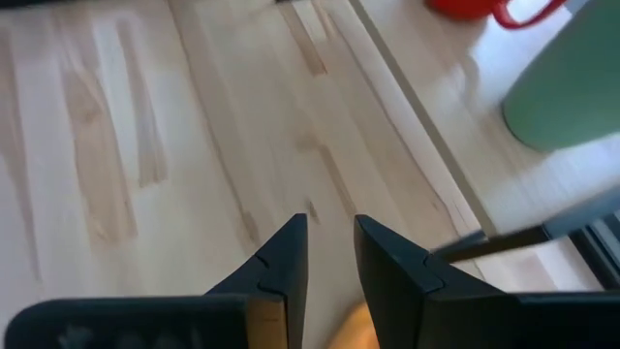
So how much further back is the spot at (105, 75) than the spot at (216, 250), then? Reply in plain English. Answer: Subtracting the depth of the spot at (216, 250) from that of the spot at (105, 75) gives 0.057 meters.
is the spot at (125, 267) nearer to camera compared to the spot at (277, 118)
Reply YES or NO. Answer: YES
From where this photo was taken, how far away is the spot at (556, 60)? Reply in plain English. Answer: The camera is separated from the spot at (556, 60) by 0.184 meters.
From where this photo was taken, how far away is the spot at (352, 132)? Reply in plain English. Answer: The camera is separated from the spot at (352, 132) by 0.386 meters.
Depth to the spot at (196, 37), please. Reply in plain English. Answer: The estimated depth of the spot at (196, 37) from the camera is 0.409 meters.
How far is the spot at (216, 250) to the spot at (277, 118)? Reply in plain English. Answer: The spot at (216, 250) and the spot at (277, 118) are 0.166 meters apart.
